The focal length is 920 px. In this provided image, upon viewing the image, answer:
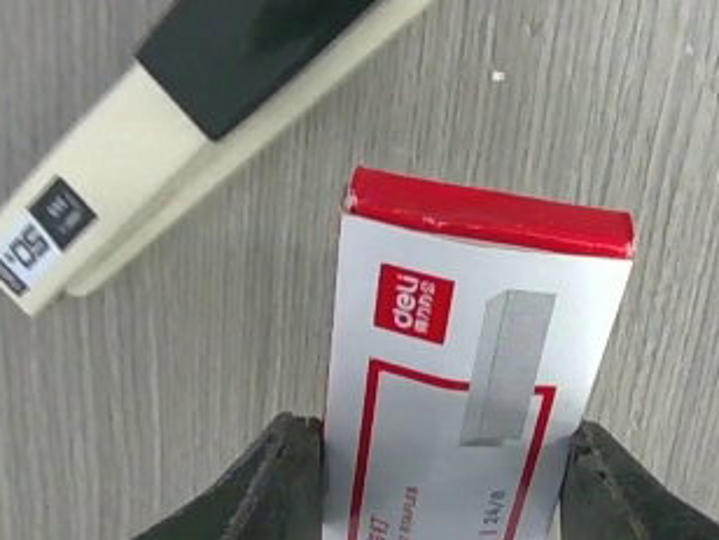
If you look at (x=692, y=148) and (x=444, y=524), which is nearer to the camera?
(x=444, y=524)

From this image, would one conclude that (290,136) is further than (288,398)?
No

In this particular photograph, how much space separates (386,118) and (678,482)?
140mm

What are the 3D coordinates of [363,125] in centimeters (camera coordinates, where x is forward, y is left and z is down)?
(25.1, -0.1, -3.9)

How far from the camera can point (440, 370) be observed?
12.5cm

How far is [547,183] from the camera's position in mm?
248

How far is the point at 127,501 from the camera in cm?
29.9

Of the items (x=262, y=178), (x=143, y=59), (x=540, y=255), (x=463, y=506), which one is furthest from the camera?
(x=262, y=178)

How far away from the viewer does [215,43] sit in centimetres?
19.0

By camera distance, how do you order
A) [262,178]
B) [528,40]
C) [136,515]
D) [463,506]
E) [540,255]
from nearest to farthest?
[540,255] < [463,506] < [528,40] < [262,178] < [136,515]

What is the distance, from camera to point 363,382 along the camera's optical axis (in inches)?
5.06

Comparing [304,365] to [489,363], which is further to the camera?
[304,365]

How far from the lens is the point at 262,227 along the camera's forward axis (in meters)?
0.264

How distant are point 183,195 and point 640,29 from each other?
5.05 inches

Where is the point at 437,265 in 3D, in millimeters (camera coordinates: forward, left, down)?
(117, -10, -1)

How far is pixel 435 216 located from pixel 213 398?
181mm

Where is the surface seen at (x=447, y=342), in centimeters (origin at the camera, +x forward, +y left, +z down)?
(12.2, -1.2, 1.0)

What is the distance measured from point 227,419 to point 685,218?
0.485 feet

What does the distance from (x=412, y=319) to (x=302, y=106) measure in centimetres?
12.9

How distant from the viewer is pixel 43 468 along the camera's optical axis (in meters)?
0.300

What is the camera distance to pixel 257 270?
268mm

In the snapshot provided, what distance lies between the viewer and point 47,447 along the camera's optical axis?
297mm

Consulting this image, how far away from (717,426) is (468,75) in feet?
0.415
